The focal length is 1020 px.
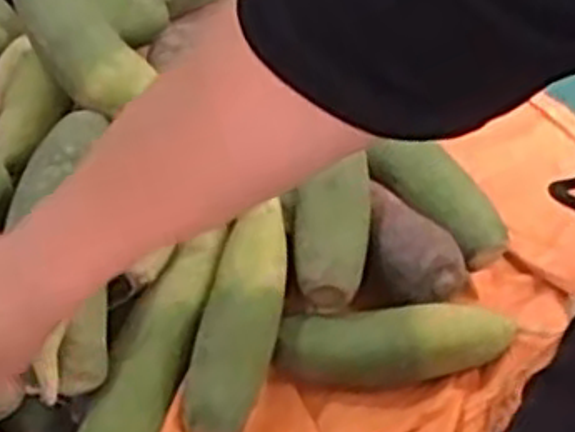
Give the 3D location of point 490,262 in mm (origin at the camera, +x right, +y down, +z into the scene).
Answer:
(163, 37, 849)

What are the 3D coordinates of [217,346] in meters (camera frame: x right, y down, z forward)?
(-0.051, 0.092, 0.741)

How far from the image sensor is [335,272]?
0.775 meters

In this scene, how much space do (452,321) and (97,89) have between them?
0.317m

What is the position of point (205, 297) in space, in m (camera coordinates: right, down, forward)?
(-0.061, 0.060, 0.763)

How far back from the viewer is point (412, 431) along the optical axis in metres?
0.767

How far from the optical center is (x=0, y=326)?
47.9 centimetres

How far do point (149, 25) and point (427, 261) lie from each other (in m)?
0.375

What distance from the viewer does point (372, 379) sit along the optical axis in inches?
30.82

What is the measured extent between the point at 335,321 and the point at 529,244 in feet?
0.627

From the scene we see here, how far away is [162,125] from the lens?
0.412m

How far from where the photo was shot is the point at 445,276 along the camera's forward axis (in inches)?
31.33

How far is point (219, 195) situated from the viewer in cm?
42.7

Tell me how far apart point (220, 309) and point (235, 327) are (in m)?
0.017

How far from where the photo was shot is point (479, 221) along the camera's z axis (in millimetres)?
826

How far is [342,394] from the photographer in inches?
30.76

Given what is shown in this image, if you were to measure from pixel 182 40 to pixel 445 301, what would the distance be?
1.014 ft
